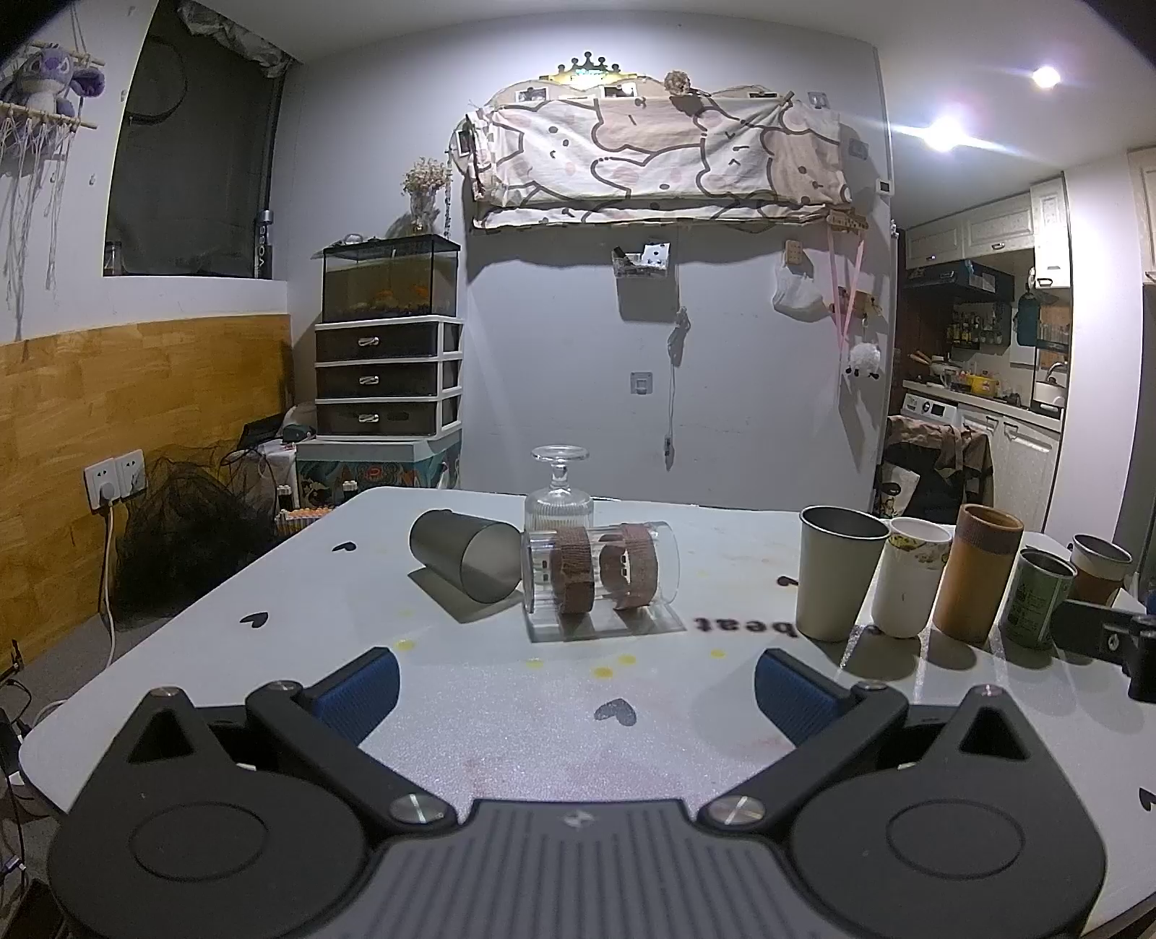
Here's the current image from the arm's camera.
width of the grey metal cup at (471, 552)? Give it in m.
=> A gripper closing on the grey metal cup at (471, 552) needs an opening of about 0.066 m.
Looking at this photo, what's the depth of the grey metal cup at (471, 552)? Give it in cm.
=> Along the camera's viewing axis, the grey metal cup at (471, 552) is 45.8 cm out.
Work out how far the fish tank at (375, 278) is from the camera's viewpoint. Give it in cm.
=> Seen from the camera, the fish tank at (375, 278) lies at a depth of 111.9 cm.
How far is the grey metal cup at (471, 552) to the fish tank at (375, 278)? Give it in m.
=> Between the grey metal cup at (471, 552) and the fish tank at (375, 278), the distance is 0.980 m.
